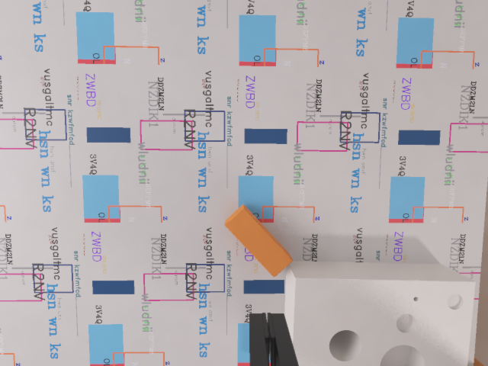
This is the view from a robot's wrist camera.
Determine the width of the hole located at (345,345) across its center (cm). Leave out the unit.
3.8
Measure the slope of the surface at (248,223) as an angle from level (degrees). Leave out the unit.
0
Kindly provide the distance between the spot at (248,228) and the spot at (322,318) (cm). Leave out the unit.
13.1
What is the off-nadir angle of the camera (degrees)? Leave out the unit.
4
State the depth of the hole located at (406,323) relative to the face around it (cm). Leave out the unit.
0.6
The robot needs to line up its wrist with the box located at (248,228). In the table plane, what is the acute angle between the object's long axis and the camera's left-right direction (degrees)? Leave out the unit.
47
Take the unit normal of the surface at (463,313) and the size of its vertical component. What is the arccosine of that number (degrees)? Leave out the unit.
0
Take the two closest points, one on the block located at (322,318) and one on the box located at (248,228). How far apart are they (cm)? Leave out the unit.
0.6
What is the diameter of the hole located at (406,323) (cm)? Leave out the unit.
2.3
